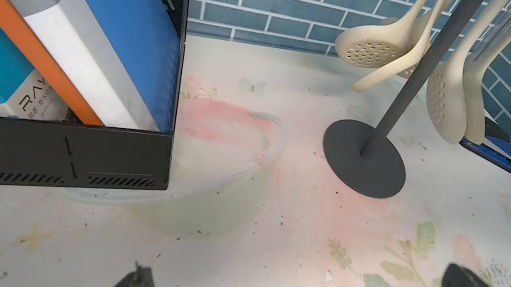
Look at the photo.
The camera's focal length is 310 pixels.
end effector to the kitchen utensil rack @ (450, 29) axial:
27.2 cm
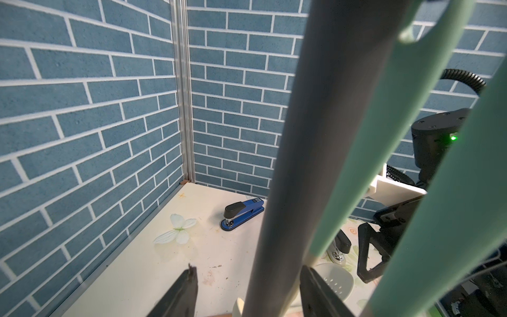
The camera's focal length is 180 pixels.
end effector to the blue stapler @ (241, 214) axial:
35.2 cm
